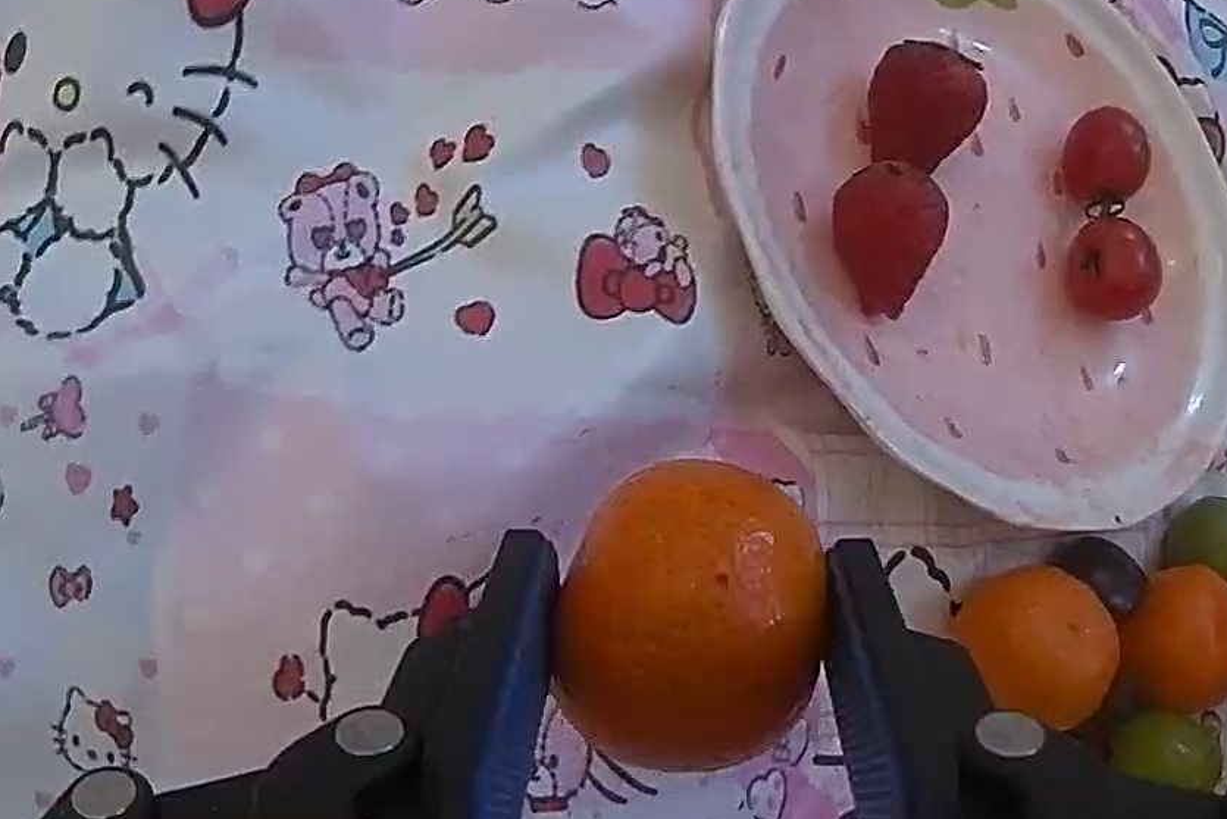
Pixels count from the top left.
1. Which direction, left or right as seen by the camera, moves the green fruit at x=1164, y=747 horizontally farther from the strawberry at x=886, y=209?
right
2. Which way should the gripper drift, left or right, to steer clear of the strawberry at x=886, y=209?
left
